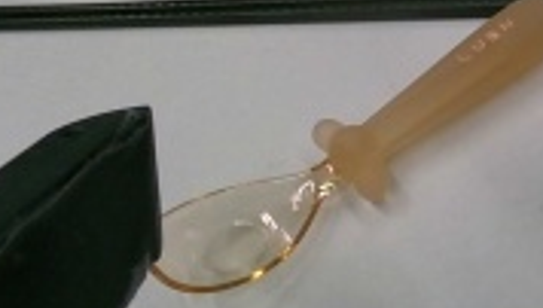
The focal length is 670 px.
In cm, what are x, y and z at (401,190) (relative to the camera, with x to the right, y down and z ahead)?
(3.3, 0.9, 17.0)

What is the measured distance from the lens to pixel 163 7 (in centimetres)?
24.0

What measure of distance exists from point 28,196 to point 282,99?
0.442 feet

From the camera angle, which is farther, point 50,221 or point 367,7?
point 367,7

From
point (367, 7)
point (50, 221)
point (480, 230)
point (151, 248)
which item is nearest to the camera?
point (50, 221)

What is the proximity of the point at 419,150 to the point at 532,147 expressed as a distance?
0.098 feet

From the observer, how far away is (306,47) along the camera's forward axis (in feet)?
0.697

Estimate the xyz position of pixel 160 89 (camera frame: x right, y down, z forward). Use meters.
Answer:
(-0.034, -0.021, 0.219)

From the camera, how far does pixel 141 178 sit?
88mm

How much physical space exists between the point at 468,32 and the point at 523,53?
0.028 meters

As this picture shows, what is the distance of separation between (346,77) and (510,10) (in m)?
0.053

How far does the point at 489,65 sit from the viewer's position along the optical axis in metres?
0.172

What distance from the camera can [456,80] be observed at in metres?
0.174

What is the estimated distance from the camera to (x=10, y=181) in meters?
0.076

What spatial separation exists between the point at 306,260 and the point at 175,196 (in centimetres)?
4.5

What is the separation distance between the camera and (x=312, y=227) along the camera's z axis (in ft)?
0.563

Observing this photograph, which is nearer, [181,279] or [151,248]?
[151,248]

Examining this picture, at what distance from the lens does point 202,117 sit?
0.678ft

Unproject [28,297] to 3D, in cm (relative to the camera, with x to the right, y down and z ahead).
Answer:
(-2.2, 1.3, 7.0)

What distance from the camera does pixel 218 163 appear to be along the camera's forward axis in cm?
19.4

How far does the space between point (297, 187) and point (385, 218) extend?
0.084 ft

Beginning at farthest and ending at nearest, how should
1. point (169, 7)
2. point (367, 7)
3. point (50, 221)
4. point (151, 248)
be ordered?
point (169, 7) → point (367, 7) → point (151, 248) → point (50, 221)
